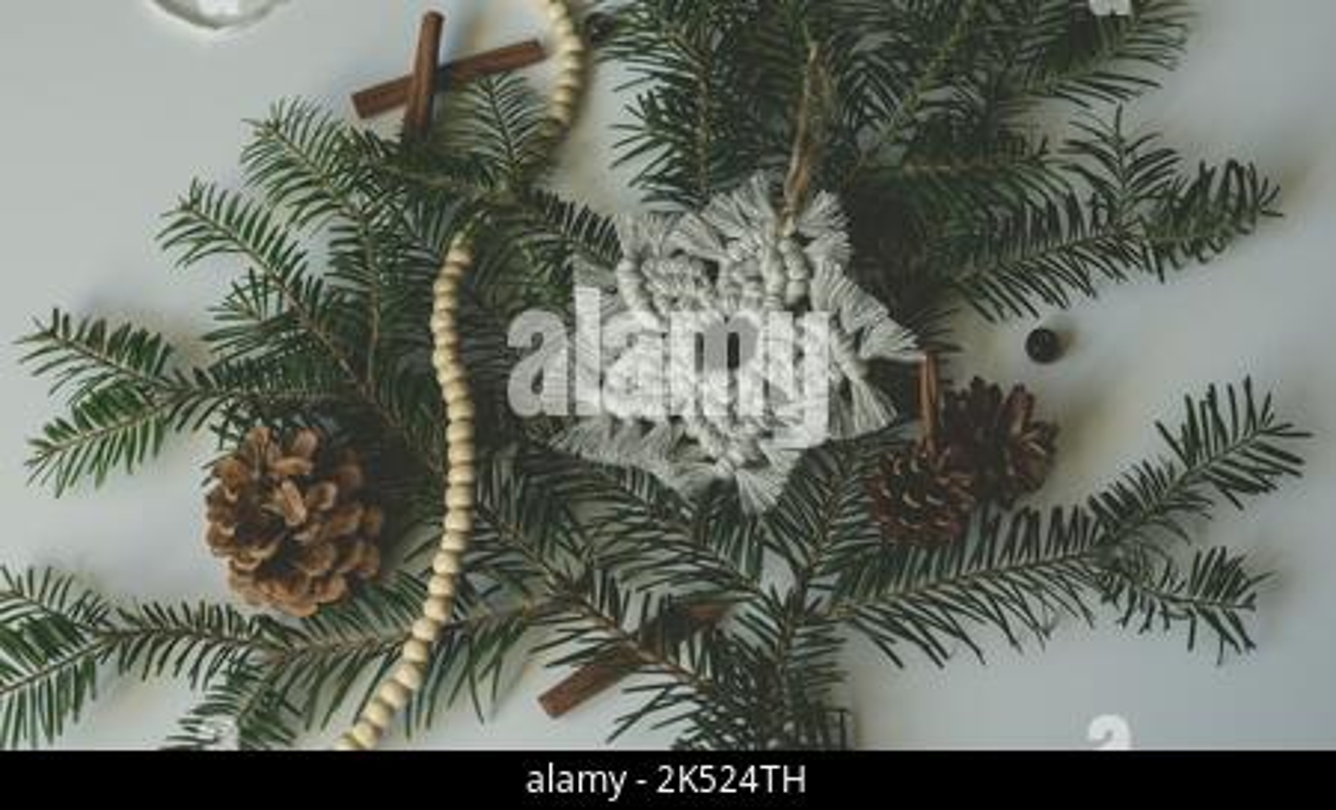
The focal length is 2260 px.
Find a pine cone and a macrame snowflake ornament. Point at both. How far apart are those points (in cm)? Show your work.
Pine cone: at (292, 523), depth: about 85.0 cm
Macrame snowflake ornament: at (761, 333), depth: about 85.8 cm
Gap across the image: about 19.1 cm
Depth gap = 85.8 - 85.0 = 0.8 cm
Total distance = sqrt(gap across the image^2 + depth gap^2) = sqrt(19.1^2 + 0.8^2) = 19.1 cm
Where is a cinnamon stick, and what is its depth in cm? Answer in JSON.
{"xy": [449, 75], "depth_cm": 93.1}
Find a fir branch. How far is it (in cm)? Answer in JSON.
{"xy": [1082, 550], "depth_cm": 84.9}
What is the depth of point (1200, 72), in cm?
90.7
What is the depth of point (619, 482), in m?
0.87
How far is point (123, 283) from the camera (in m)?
0.92
